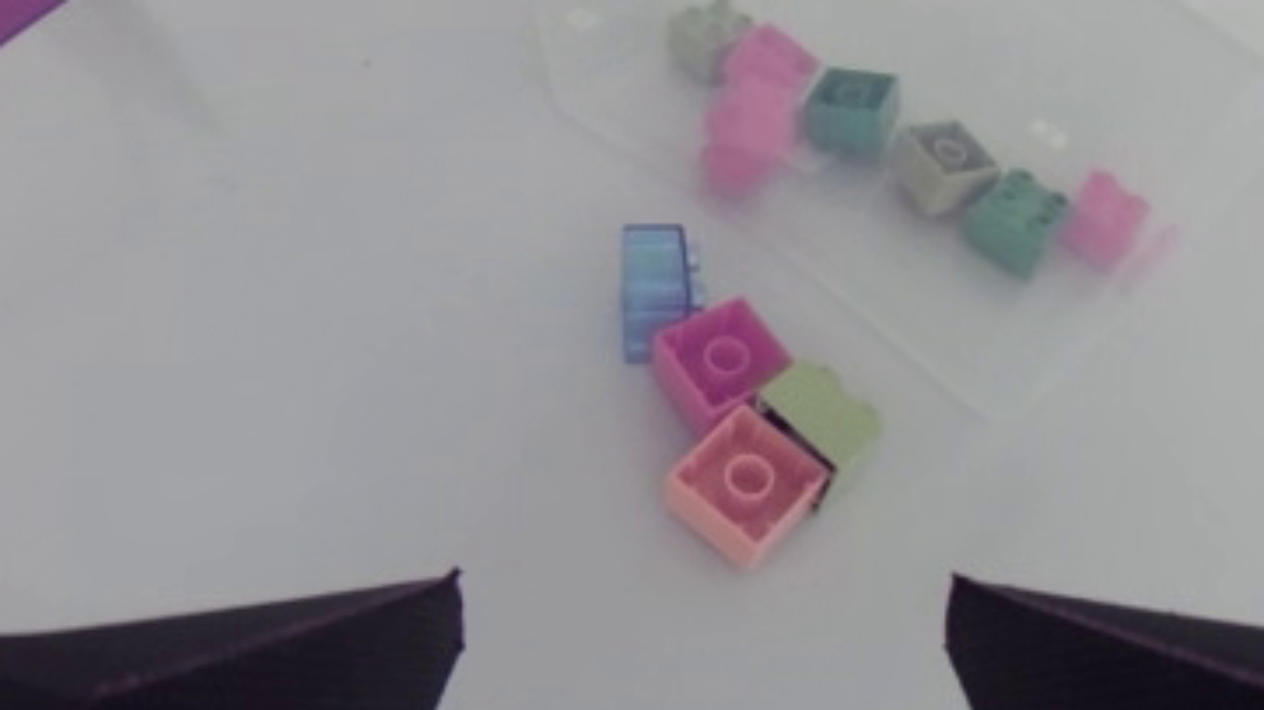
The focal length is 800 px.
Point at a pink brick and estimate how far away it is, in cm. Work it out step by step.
Pixel: (751, 480)
Edge pixels: (701, 533), (787, 440)
Span in the image = sqrt((787 - 701)**2 + (533 - 440)**2) = 127 px
Actual span ~ 3.4 cm
Distance = focal length * actual span / span in the image = 800 * 3.4 / 127 = 21.4 cm
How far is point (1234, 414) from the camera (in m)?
0.265
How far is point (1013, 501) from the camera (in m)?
0.238
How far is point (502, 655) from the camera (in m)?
0.200
